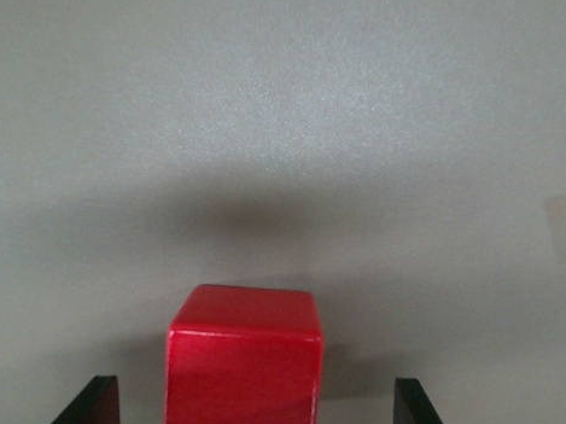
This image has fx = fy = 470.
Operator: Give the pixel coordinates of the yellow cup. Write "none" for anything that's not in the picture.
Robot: none
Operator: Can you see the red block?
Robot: Yes.
